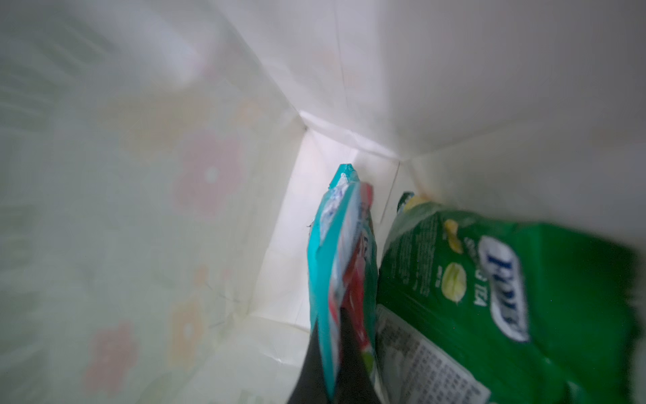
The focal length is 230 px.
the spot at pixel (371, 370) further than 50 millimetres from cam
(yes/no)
yes

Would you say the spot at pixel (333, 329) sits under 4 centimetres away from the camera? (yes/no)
no

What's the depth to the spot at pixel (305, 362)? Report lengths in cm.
6.6 centimetres

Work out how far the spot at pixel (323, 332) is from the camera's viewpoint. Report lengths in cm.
7.5 centimetres

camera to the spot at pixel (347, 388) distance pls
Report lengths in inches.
2.3 inches

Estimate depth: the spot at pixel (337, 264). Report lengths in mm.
78 millimetres

